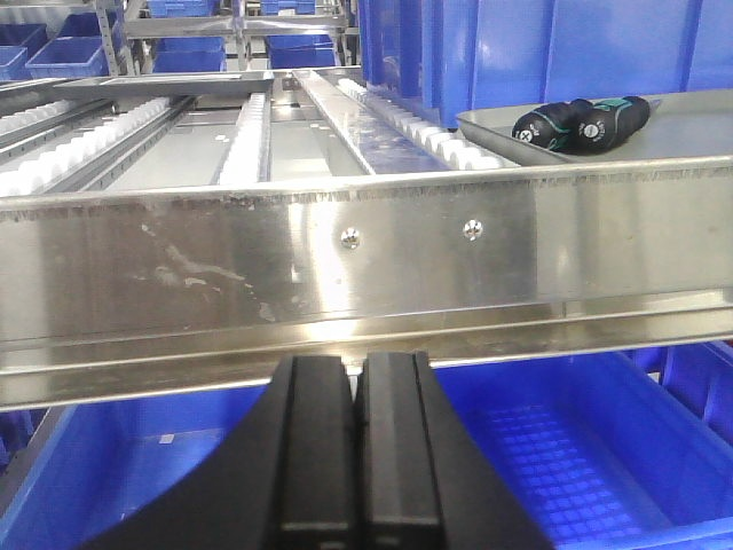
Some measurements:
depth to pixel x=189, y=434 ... 90 cm.
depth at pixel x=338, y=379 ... 10 cm.
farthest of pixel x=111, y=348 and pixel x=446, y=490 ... Pixel x=111, y=348.
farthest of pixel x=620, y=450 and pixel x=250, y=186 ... Pixel x=620, y=450.
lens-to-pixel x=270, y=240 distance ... 24 cm.
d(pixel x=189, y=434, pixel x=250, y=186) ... 78 cm.
